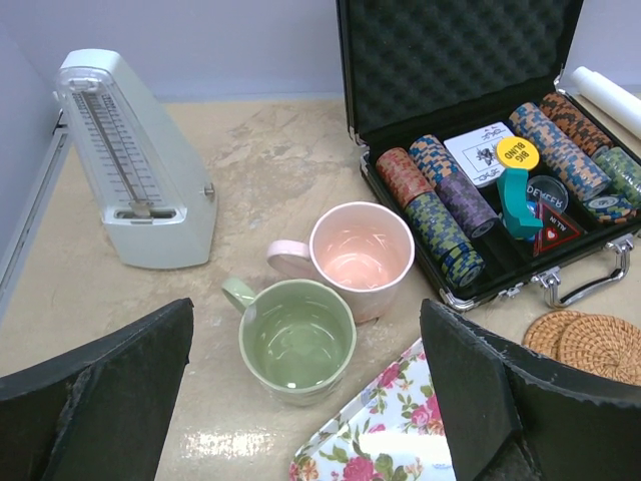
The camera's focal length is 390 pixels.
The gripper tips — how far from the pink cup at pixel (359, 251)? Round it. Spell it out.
Twenty-six centimetres

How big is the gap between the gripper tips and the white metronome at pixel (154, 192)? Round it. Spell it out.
Twenty-six centimetres

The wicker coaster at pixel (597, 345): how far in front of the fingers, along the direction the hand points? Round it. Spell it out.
Nine centimetres

